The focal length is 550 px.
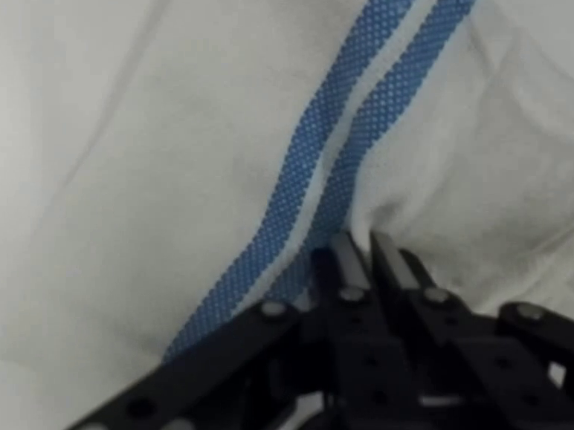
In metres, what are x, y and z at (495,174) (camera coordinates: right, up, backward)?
(0.063, 0.012, -0.168)

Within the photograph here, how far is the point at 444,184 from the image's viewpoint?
169 mm

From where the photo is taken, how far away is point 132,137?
16.9cm

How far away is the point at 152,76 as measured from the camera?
0.546 ft

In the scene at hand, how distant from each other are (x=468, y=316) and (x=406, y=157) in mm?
55

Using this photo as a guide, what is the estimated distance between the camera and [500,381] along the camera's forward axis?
0.096m

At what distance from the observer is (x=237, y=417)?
0.373 feet

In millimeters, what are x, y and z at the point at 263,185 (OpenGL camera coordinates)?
(-7, 9, -168)

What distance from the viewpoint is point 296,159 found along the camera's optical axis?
0.165m

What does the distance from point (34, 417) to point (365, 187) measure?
0.449 ft

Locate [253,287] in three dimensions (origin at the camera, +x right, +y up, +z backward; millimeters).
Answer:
(-11, -23, -173)

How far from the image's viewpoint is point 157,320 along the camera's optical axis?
176mm

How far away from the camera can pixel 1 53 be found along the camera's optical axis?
0.558 feet

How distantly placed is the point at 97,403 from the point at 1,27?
5.03 inches

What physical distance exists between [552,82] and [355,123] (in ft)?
0.195

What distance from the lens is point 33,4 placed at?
168mm

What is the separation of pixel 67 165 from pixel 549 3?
0.158m

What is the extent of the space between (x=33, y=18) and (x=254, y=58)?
0.073 metres
